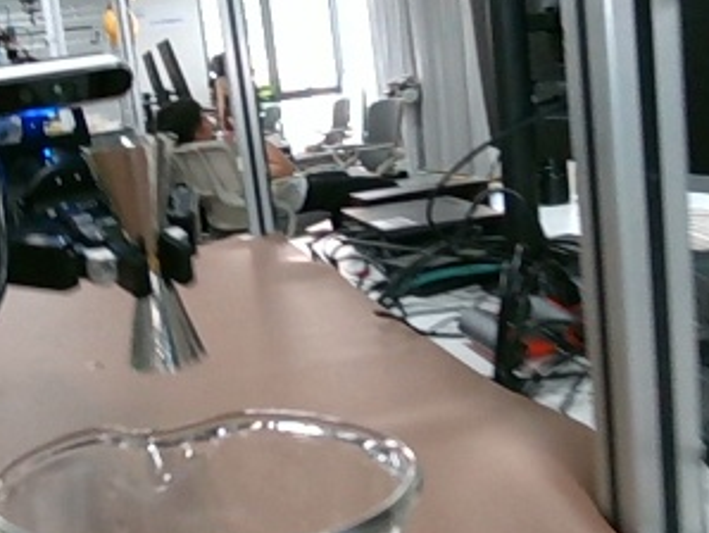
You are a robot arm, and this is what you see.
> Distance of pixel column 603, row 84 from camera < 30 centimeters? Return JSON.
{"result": false}
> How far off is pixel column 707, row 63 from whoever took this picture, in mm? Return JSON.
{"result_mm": 809}
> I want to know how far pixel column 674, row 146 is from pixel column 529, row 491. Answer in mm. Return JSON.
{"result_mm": 231}
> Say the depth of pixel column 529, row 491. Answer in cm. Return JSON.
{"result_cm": 55.6}
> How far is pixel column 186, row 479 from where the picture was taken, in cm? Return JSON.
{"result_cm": 12.9}
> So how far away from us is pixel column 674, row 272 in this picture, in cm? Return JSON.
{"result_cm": 44.1}
